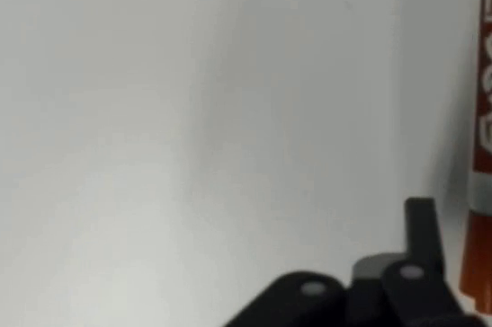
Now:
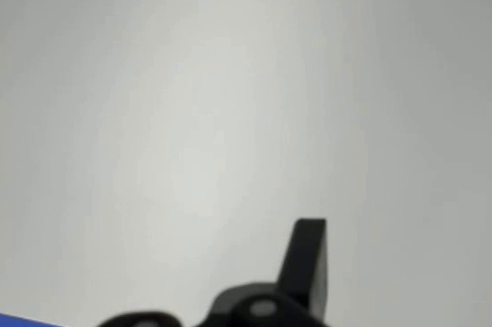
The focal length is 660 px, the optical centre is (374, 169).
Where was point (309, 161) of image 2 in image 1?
out of view
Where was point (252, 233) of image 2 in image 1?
out of view
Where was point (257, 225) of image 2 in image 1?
out of view
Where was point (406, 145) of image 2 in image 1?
out of view
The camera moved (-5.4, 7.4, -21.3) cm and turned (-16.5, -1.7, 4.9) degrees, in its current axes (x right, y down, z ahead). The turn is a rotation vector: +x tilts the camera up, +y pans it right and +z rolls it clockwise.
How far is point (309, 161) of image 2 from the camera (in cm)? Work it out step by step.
Same point in image 1: out of view, so can't triangulate
Depth by eye ≈ 46.4 cm
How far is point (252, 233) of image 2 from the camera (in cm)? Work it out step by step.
Same point in image 1: out of view, so can't triangulate
Depth by eye ≈ 49.0 cm
